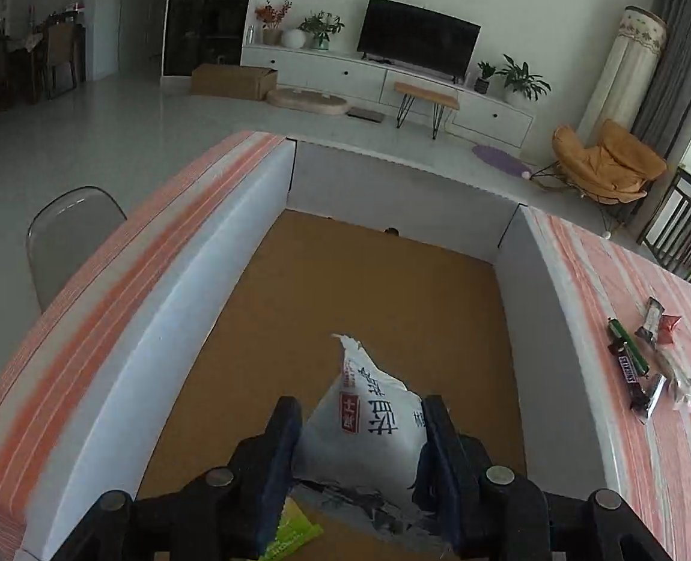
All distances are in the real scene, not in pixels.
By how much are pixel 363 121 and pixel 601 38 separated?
2.13 metres

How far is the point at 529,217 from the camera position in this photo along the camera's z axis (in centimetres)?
38.9

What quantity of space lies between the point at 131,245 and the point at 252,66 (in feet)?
9.24

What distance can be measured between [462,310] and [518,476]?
33.5cm

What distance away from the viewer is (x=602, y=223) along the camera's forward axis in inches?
82.45

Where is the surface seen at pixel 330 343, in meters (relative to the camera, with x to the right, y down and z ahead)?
(-0.014, 0.055, 0.322)

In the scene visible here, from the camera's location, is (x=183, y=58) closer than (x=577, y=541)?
No

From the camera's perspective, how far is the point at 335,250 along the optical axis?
16.52 inches

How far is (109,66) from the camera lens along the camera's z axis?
2897 mm

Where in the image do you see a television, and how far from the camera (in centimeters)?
(418, 40), 237.9 centimeters

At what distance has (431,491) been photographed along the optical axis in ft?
0.26

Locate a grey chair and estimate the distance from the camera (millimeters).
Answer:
[66,235], 586 millimeters

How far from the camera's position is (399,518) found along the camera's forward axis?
0.262 ft

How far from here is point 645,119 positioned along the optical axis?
6.236 ft

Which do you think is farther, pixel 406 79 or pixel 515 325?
pixel 406 79

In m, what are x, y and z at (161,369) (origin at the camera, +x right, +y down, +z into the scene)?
(-0.122, 0.056, 0.218)

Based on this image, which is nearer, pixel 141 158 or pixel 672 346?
pixel 672 346

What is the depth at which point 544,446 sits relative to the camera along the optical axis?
24.2cm

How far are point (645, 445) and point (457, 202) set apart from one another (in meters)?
0.38
